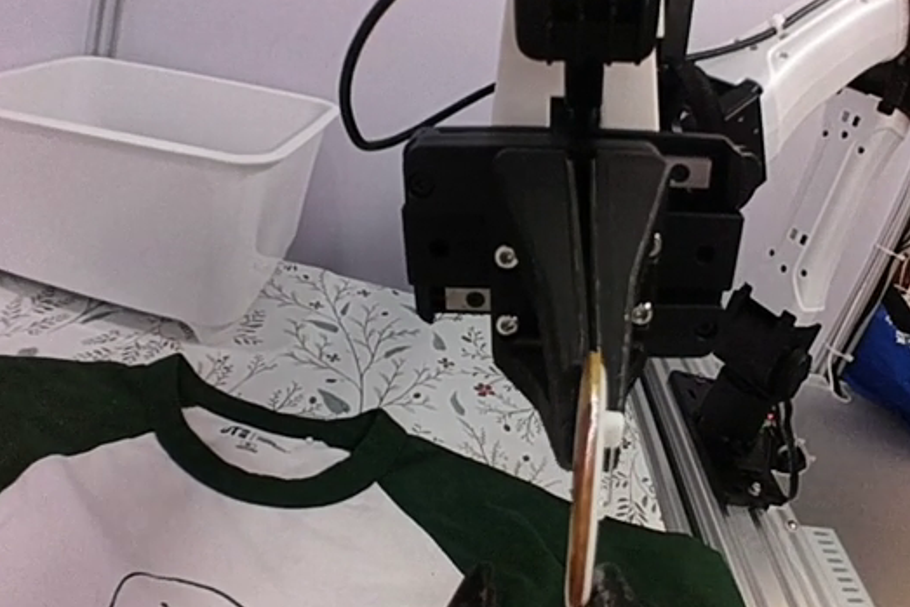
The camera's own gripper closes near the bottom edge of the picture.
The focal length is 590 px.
- the T-shirt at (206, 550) L/R of the fingertips: left
- fingertips to the T-shirt along approach axis: 0.119 meters
